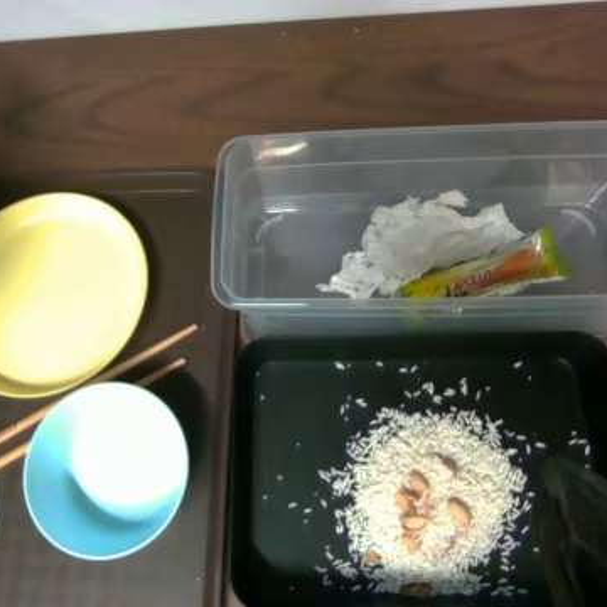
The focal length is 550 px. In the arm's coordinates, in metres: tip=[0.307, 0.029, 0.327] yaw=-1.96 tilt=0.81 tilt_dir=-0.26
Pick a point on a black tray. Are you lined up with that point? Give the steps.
Black tray: pixel (292, 430)
Where the gripper would land if lowered vertically: (313, 512)
Error right in the image ≈ -0.015 m
Error up in the image ≈ 0.059 m
Image right, in the arm's axes = (cos(yaw), sin(yaw)) = (cos(-1.96), sin(-1.96)) = (-0.379, -0.925)
Image up, in the arm's axes = (-sin(yaw), cos(yaw)) = (0.925, -0.379)
Move = error right × image right + error up × image up = -0.015 × (-0.379, -0.925) + 0.059 × (0.925, -0.379) = (0.060, -0.008) m
Target = tip + move = (0.307, 0.029) + (0.060, -0.008) = (0.367, 0.021) m
Distance to move = √(0.060² + (-0.008)²) = 0.061 m
Lined up (within 0.02 m)? 0.061 ≥ 0.02, so no
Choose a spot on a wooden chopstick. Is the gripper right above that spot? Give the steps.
Wooden chopstick: pixel (166, 370)
Where the gripper would land if lowered vertically: (313, 512)
Error right in the image ≈ -0.118 m
Error up in the image ≈ 0.108 m
Image right, in the arm's axes = (cos(yaw), sin(yaw)) = (cos(-1.96), sin(-1.96)) = (-0.379, -0.925)
Image up, in the arm's axes = (-sin(yaw), cos(yaw)) = (0.925, -0.379)
Move = error right × image right + error up × image up = -0.118 × (-0.379, -0.925) + 0.108 × (0.925, -0.379) = (0.145, 0.068) m
Target = tip + move = (0.307, 0.029) + (0.145, 0.068) = (0.452, 0.097) m
Distance to move = √(0.145² + 0.068²) = 0.160 m
Lined up (within 0.02 m)? 0.160 ≥ 0.02, so no
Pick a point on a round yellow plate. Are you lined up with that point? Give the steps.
Round yellow plate: pixel (42, 302)
Where the gripper would land if lowered vertically: (313, 512)
Error right in the image ≈ -0.234 m
Error up in the image ≈ 0.170 m
Image right, in the arm's axes = (cos(yaw), sin(yaw)) = (cos(-1.96), sin(-1.96)) = (-0.379, -0.925)
Image up, in the arm's axes = (-sin(yaw), cos(yaw)) = (0.925, -0.379)
Move = error right × image right + error up × image up = -0.234 × (-0.379, -0.925) + 0.170 × (0.925, -0.379) = (0.246, 0.152) m
Target = tip + move = (0.307, 0.029) + (0.246, 0.152) = (0.553, 0.181) m
Distance to move = √(0.246² + 0.152²) = 0.289 m
Lined up (within 0.02 m)? 0.289 ≥ 0.02, so no
